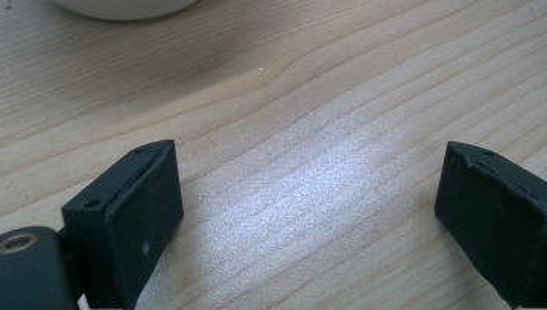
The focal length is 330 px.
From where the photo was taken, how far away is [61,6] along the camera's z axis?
0.476 feet

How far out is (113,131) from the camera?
0.12 m

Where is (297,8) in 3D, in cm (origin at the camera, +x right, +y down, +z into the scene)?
(1.0, -6.3, 14.3)

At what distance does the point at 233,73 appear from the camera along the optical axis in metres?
0.13

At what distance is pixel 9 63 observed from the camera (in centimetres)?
13.2

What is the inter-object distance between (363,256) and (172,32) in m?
0.11

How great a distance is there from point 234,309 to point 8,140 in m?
0.10

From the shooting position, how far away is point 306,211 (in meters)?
0.10

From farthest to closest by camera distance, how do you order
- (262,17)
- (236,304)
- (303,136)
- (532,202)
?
(262,17), (303,136), (236,304), (532,202)

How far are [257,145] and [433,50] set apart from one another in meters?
0.08

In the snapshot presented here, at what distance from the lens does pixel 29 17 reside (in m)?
0.14

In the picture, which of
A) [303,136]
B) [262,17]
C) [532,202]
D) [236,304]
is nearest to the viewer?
[532,202]

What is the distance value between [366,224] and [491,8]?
4.58 inches

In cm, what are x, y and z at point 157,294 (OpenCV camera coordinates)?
(-3.3, 4.0, 9.4)

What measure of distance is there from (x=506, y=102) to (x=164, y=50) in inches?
5.23

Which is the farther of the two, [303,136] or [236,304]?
[303,136]

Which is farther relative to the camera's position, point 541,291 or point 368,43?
point 368,43

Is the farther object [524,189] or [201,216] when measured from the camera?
[201,216]

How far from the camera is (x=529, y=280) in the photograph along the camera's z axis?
0.06 metres

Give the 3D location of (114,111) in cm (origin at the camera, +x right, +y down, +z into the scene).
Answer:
(-5.7, -1.5, 12.1)

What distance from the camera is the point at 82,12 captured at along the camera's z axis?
0.442 ft

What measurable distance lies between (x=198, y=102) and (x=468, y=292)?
0.11 m

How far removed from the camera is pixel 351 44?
13.3 centimetres
